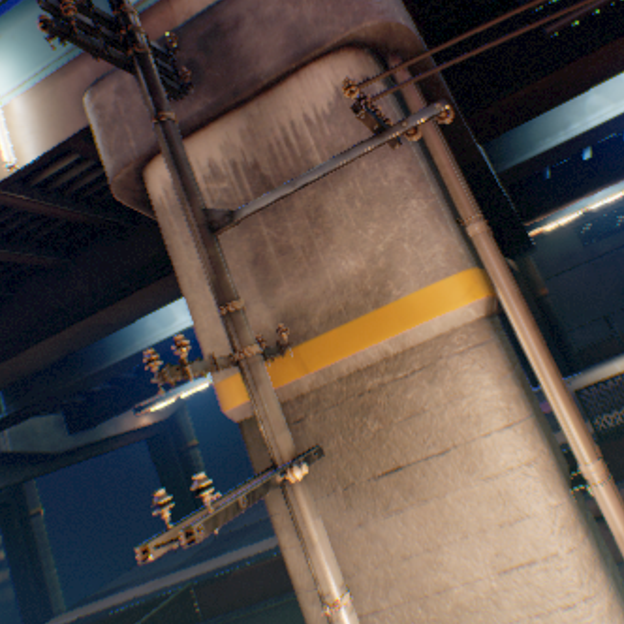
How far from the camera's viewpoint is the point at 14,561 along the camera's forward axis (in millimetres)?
49691

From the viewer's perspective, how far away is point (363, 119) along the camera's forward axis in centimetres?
415

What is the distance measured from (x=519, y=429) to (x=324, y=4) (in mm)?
4930

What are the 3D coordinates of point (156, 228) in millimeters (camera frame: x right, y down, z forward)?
(-3155, -1786, 12394)

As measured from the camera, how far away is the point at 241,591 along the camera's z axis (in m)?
17.7

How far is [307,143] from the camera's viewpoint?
6.54 m

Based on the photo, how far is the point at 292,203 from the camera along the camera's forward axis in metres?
6.63

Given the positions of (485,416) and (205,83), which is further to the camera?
(205,83)

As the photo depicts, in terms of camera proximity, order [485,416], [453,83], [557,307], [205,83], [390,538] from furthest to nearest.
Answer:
[557,307] → [453,83] → [205,83] → [390,538] → [485,416]

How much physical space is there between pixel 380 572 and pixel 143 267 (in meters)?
8.14

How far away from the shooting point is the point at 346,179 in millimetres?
6373

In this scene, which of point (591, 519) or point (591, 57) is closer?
point (591, 519)

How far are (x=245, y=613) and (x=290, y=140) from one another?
14.4 metres

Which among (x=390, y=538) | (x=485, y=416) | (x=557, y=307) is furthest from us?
(x=557, y=307)

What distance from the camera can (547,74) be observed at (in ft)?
30.7

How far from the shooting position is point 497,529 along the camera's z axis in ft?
19.7

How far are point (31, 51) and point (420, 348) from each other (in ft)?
24.8

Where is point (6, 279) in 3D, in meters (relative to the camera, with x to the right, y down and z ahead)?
(-6.60, -0.82, 13.49)

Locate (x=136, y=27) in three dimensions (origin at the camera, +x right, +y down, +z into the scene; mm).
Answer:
(-1635, -2659, 5330)

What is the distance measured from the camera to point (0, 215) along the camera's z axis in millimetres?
11031

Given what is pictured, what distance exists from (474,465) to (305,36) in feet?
15.9

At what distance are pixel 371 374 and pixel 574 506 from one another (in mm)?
2252
